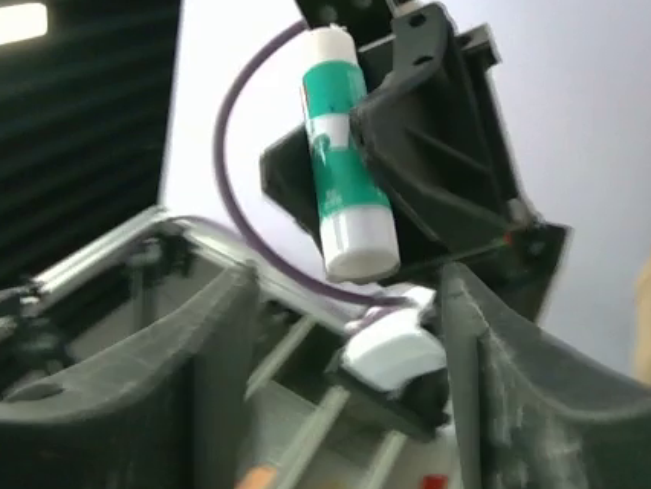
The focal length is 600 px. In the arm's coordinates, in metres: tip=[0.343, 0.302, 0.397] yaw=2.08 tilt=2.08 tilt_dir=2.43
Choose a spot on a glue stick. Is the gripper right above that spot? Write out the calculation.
Glue stick: at (359, 239)
Where the gripper would land: (355, 275)
Offset right in the image ≈ 0.007 m
Offset up in the image ≈ -0.005 m (measured in the arm's xy plane; from this camera angle, the point appears above the landing spot)
Image right, in the arm's axes = (cos(yaw), sin(yaw)) = (cos(2.08), sin(2.08)) = (-0.487, 0.873)
Image up, in the arm's axes = (-sin(yaw), cos(yaw)) = (-0.873, -0.487)
Move = offset right × image right + offset up × image up = 0.007 × (-0.487, 0.873) + (-0.005) × (-0.873, -0.487) = (0.001, 0.009) m
Target = tip + move = (0.343, 0.302) + (0.001, 0.009) = (0.344, 0.311) m
Distance to move = √(0.001² + 0.009²) = 0.009 m
Lined up (within 0.02 m)? 0.009 < 0.02, so yes
